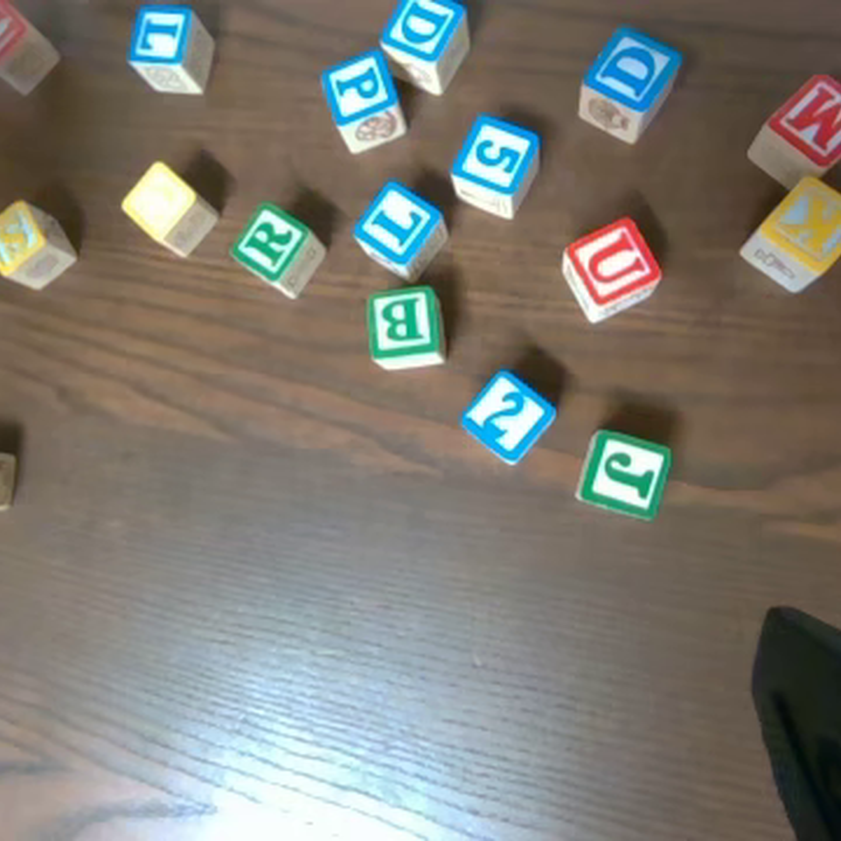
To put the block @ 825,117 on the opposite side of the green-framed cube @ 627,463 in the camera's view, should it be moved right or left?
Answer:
left
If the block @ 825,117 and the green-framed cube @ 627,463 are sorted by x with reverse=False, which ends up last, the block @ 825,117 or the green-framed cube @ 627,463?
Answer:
the block
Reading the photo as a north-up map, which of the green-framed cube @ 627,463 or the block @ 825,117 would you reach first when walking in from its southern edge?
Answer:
the green-framed cube
